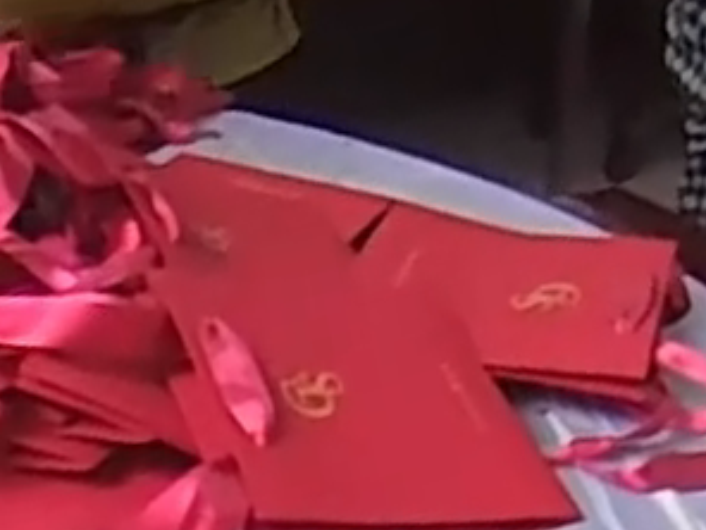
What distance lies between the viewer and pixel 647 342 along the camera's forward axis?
2.252 feet

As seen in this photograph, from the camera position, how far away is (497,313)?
0.72m

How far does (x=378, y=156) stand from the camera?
3.338 feet

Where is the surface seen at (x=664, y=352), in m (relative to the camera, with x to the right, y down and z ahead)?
(0.131, 0.037, 0.690)

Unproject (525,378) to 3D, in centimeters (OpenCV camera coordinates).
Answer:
(7.3, 4.8, 68.8)

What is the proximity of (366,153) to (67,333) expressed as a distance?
1.451 feet

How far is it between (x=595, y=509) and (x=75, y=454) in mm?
199

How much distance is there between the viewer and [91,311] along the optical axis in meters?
0.60

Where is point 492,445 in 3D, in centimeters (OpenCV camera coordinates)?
(5.4, 7.1, 63.4)

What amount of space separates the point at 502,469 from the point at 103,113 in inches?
18.62

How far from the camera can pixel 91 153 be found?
75.0 centimetres

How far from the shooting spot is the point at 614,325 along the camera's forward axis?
698 mm

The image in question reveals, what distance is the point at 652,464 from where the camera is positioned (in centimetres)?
64.1

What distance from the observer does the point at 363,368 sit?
0.65 metres

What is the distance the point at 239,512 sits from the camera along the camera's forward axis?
0.55 m
